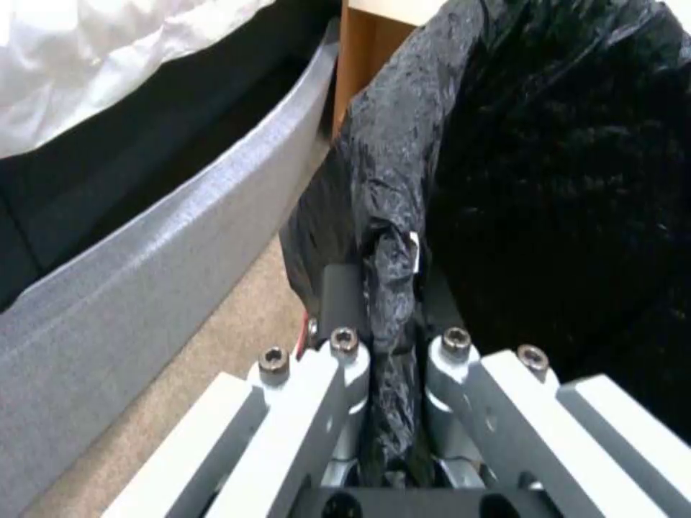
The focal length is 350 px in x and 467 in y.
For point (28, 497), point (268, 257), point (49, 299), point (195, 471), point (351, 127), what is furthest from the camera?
point (268, 257)

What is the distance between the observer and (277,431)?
71mm

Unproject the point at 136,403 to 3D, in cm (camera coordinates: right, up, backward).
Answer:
(-29.3, -15.1, -49.1)

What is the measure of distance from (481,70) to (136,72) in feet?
1.07

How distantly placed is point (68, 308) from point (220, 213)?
206 millimetres

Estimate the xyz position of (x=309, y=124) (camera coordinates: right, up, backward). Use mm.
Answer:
(-75, 205, -717)

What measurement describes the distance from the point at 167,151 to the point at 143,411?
0.28 m

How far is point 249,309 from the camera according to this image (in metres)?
0.62

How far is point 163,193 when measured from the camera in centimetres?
42.5

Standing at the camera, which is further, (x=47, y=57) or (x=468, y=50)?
(x=47, y=57)

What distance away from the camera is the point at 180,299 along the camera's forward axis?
499mm

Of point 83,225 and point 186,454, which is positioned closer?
point 186,454

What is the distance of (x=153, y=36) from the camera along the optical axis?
0.35 metres

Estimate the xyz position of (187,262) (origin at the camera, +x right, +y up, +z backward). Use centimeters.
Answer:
(-21.7, -0.3, -48.3)

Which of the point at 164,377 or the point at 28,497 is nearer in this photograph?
the point at 28,497

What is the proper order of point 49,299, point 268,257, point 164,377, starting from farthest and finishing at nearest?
point 268,257, point 164,377, point 49,299

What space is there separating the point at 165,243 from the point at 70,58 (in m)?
0.19

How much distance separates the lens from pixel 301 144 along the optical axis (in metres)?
0.70

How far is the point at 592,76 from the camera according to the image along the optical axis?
0.532ft

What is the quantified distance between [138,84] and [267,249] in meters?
0.38

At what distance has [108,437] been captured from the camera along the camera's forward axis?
462 millimetres

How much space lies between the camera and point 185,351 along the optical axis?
0.55 metres

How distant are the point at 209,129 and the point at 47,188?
0.20 m
